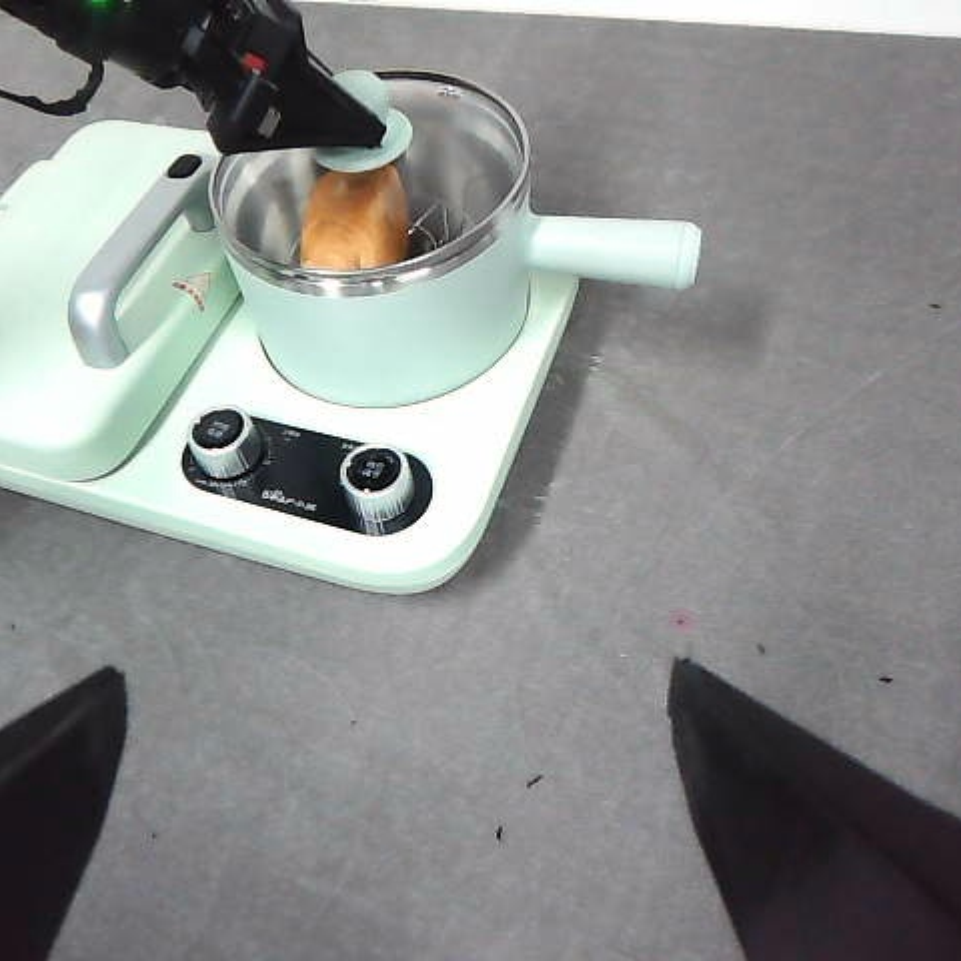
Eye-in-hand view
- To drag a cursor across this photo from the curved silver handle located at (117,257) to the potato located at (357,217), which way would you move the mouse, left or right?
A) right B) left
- A
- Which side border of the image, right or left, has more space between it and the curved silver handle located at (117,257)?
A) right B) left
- A
